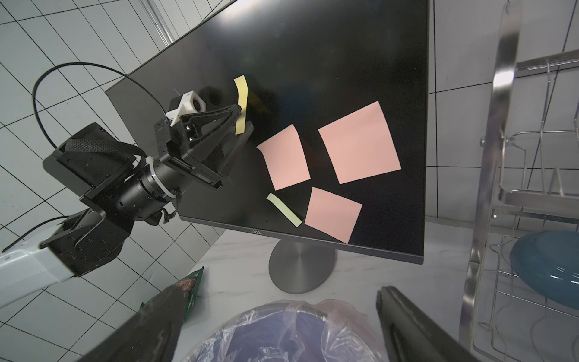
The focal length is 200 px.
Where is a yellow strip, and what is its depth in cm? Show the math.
Position in the image: (272, 198)
Endpoints: (268, 194), (299, 224)
Size in pixels = √((299 - 268)² + (224 - 194)²) = 43 px
True size ≈ 7.7 cm
Distance from the camera = focal length × true size / size in pixels = 200 × 7.7 / 43 = 35.8 cm
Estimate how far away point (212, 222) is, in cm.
53.2
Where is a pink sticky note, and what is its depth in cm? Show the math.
Position in the image: (356, 137)
Endpoints: (348, 115), (372, 176)
Size in pixels = √((372 - 348)² + (176 - 115)²) = 66 px
True size ≈ 8.0 cm
Distance from the camera = focal length × true size / size in pixels = 200 × 8.0 / 66 = 24.2 cm
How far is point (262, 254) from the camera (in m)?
0.671
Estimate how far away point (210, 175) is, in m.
0.256
